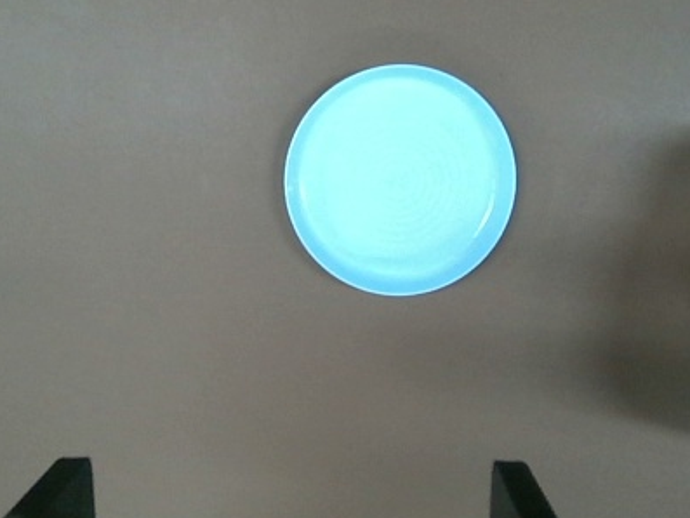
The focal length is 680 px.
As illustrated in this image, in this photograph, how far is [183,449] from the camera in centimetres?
60.0

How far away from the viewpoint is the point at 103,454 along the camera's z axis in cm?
60.2

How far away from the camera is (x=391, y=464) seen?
0.601 meters

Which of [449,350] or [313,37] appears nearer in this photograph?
[313,37]

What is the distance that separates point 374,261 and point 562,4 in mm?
257

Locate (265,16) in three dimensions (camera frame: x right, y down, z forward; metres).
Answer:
(-0.065, -0.197, 0.540)

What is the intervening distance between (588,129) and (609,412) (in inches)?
9.66

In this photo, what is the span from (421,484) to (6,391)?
1.241 ft

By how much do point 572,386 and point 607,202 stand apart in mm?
161

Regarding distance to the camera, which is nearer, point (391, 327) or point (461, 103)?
point (461, 103)

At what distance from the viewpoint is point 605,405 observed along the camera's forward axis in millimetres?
590

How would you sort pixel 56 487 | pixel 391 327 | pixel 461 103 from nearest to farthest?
pixel 56 487 < pixel 461 103 < pixel 391 327

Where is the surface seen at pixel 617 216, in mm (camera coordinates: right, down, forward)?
(228, -36, 564)

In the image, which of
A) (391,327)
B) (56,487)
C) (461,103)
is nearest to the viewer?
(56,487)

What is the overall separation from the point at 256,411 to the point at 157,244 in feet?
0.555

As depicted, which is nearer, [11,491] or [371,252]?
[371,252]

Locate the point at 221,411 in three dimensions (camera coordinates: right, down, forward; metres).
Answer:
(-0.109, 0.134, 0.594)

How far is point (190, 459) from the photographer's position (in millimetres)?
602

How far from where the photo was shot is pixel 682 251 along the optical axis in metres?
0.568

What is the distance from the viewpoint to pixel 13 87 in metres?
0.551

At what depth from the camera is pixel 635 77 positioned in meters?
0.546

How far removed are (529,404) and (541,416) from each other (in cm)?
1.6

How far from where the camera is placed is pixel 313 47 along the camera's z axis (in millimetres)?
544
